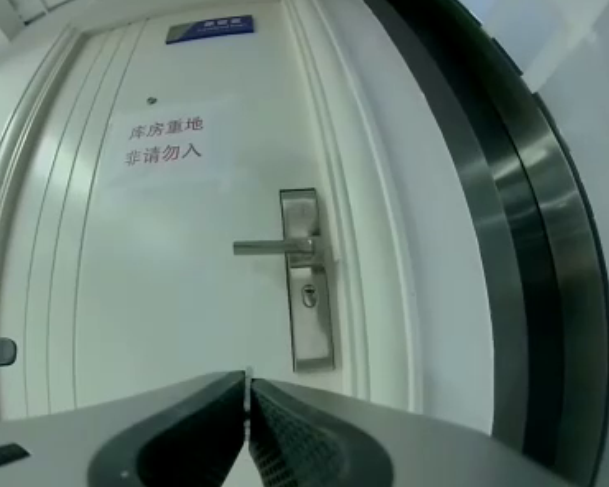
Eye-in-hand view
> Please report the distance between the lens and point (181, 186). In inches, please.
The camera is 18.6 in from point (181, 186).
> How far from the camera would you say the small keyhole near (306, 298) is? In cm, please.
I'd say 43.5 cm.
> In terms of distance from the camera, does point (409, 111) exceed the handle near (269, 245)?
Yes
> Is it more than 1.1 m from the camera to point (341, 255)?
No
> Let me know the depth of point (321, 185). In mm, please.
Around 516 mm.
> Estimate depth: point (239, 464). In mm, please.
Its depth is about 327 mm.
